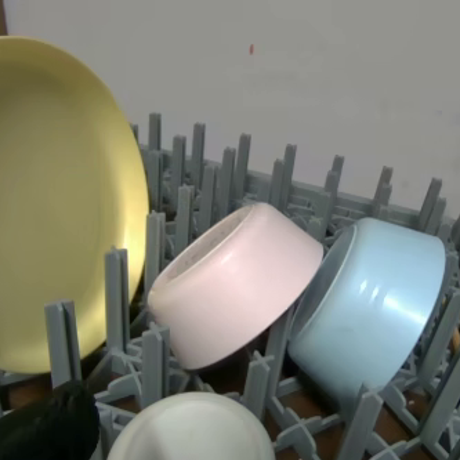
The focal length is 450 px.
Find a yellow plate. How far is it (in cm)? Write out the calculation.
Pixel: (13, 178)
Edges: (13, 37), (13, 370)
Span in pixels = 370 - 37 = 333 px
Real span ~ 16.9 cm
Depth = focal length * real span / span in pixels = 450 * 16.9 / 333 = 22.8 cm
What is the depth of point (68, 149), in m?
0.287
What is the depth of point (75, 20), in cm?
59.3
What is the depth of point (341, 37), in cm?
53.2
